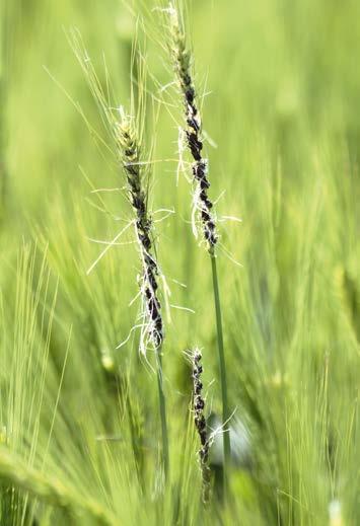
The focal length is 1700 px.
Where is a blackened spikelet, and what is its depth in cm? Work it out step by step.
Position in the image: (192, 127)
Edge pixels: (171, 7), (212, 250)
Apparent span = sqrt((212 - 171)**2 + (250 - 7)**2) = 246 px
Physical span ~ 9.0 cm
Depth = focal length * physical span / apparent span = 1700 * 9.0 / 246 = 62.2 cm
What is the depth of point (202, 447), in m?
0.640
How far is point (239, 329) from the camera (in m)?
0.739
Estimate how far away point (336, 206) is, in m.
0.813
